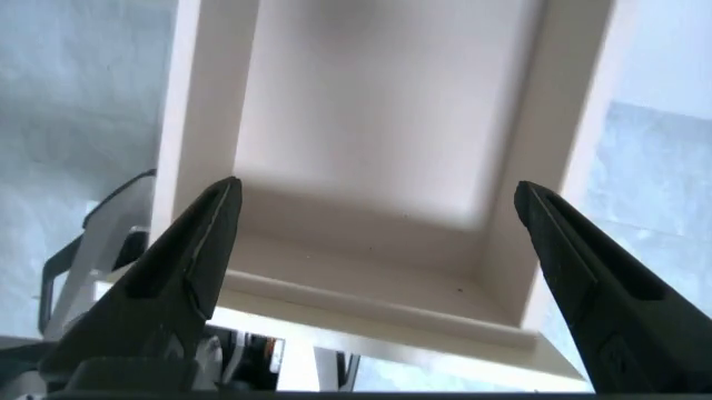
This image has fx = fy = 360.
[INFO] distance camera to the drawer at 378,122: 42.5 cm
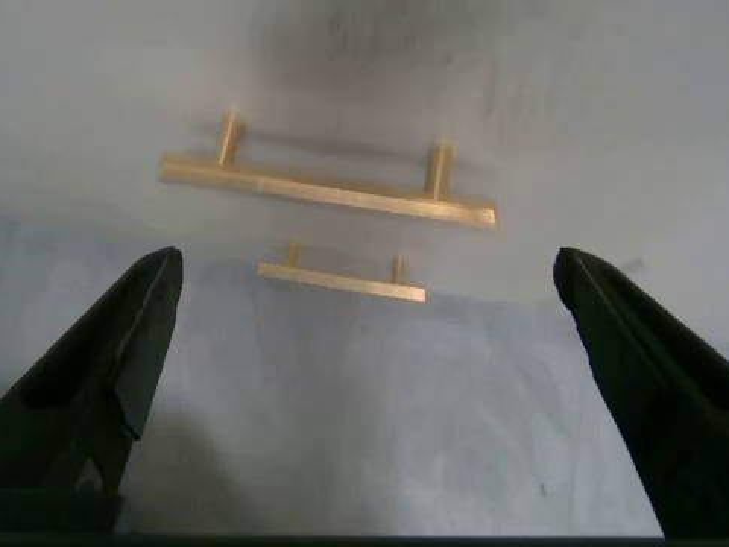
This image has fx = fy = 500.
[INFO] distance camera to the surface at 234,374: 56.4 cm
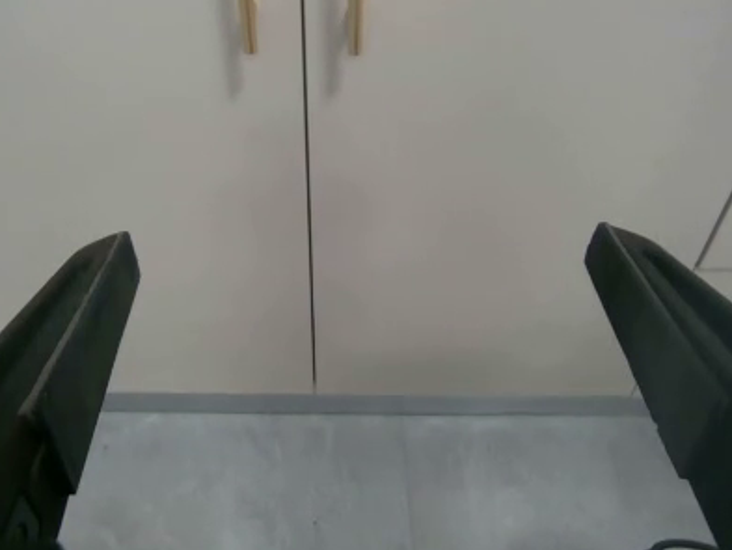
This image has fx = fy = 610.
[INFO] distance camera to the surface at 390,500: 72.4 cm
